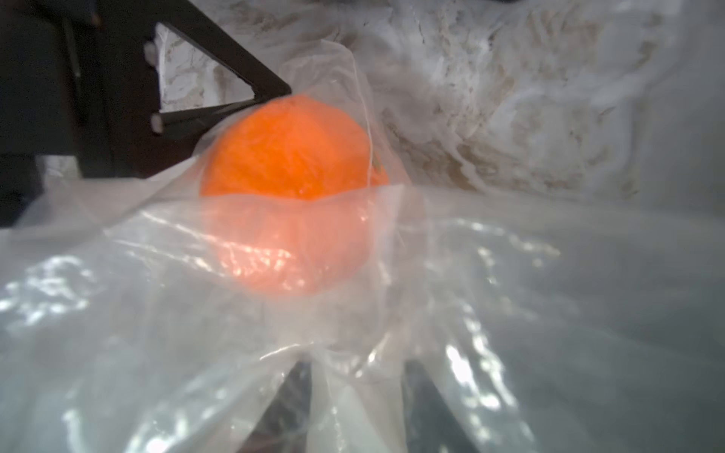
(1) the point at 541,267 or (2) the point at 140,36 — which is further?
(1) the point at 541,267

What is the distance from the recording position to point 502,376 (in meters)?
0.118

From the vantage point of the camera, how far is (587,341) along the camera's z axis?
0.111 m

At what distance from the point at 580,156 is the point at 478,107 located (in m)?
0.052

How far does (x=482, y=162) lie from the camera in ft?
0.436

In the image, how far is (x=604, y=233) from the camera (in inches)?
4.50

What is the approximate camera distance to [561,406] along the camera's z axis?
11.0 cm

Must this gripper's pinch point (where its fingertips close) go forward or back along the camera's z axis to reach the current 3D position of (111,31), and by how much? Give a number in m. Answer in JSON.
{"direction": "back", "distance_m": 0.026}

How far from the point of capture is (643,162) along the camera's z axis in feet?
0.373

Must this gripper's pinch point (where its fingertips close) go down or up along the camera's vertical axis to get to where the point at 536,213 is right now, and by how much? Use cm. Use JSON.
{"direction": "up", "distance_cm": 5.6}

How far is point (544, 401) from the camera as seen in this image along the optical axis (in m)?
0.112

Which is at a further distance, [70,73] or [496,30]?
[496,30]

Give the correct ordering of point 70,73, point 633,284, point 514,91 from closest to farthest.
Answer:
point 70,73 < point 633,284 < point 514,91

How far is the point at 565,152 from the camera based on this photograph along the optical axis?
0.123 meters

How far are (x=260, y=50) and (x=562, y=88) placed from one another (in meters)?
0.191

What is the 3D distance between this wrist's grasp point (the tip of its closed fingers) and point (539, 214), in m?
0.107

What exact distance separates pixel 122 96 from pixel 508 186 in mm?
157

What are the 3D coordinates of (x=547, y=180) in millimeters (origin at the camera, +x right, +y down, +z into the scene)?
(93, -20, 123)

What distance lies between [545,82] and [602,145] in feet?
0.130

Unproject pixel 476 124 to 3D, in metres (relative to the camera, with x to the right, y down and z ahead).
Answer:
(0.064, -0.050, 0.136)

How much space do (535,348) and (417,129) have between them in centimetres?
11.7

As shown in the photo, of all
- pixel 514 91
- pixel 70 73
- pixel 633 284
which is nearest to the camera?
pixel 70 73

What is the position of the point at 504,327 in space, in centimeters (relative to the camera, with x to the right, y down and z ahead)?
(7.0, 4.5, 12.0)

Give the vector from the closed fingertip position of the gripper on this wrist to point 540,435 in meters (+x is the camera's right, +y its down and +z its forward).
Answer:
(0.080, 0.035, 0.016)

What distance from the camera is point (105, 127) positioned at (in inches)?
2.96

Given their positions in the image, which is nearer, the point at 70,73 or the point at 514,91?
the point at 70,73

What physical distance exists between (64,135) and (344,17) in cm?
16.2
